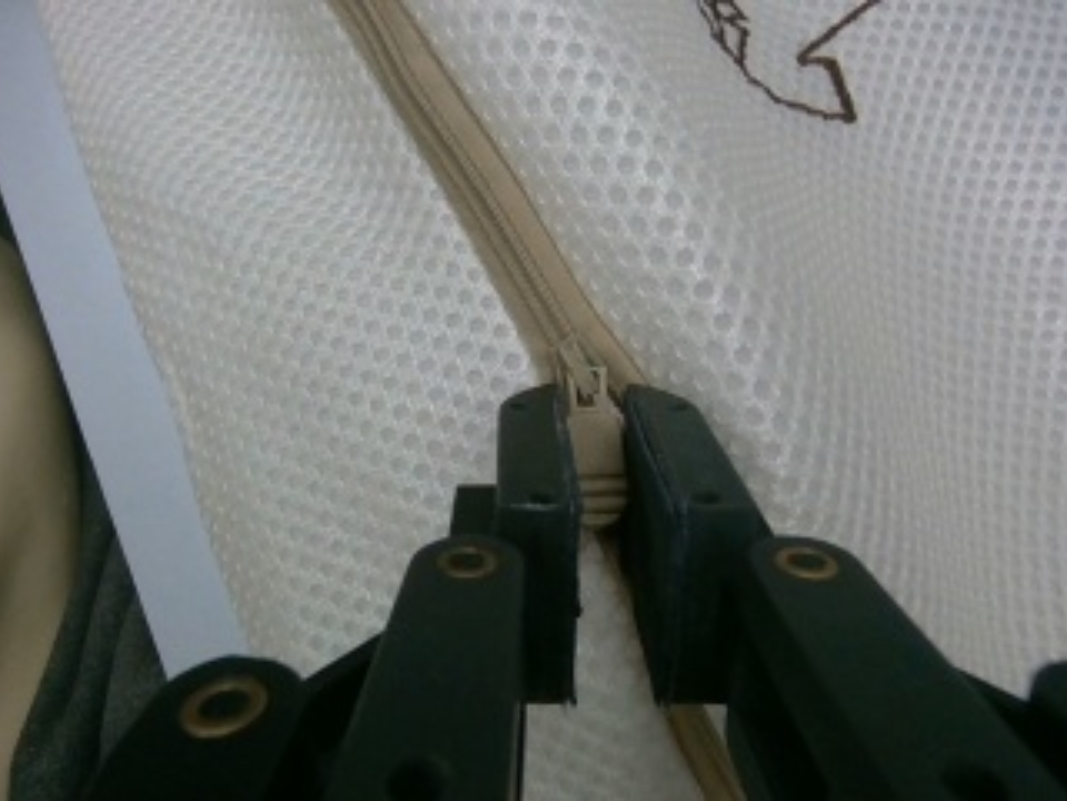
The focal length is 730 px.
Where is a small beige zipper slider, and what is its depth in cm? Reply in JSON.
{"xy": [595, 422], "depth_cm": 9.7}
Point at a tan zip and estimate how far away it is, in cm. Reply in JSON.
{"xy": [575, 348], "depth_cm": 10.2}
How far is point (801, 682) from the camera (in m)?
0.057
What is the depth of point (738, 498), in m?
0.075
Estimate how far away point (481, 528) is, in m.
0.079
